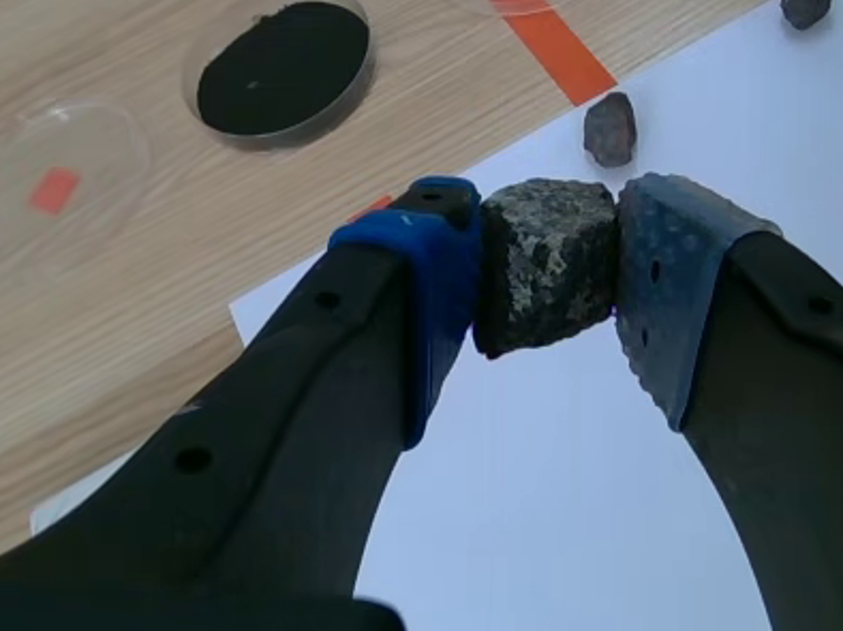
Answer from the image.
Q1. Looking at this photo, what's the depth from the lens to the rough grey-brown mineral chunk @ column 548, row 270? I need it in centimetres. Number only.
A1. 13.9

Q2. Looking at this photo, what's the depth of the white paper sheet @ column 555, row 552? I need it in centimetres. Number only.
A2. 25.8

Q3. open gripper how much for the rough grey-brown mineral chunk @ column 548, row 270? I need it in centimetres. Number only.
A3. 2.3

